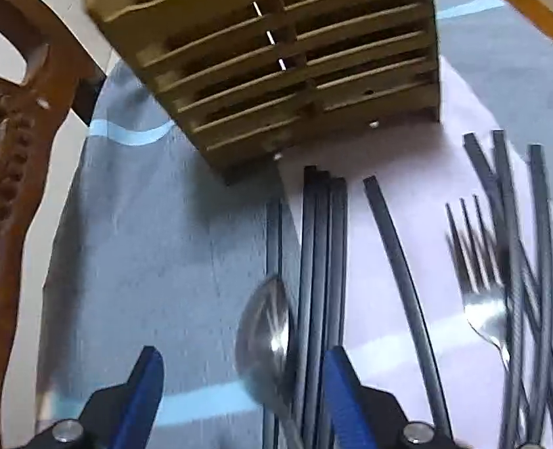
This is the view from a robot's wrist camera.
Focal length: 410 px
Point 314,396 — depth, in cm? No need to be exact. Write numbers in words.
Sixteen centimetres.

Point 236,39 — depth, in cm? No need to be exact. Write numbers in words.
Sixteen centimetres.

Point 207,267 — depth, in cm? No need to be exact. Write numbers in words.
Twenty-two centimetres.

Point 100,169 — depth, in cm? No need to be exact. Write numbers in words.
Twenty-seven centimetres.

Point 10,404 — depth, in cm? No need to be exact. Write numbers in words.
Sixteen centimetres.

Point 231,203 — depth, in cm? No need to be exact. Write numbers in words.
Twenty-four centimetres.

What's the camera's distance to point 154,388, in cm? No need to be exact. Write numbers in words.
Ten centimetres.

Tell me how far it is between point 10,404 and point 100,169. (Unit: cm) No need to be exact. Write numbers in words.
Seventeen centimetres.

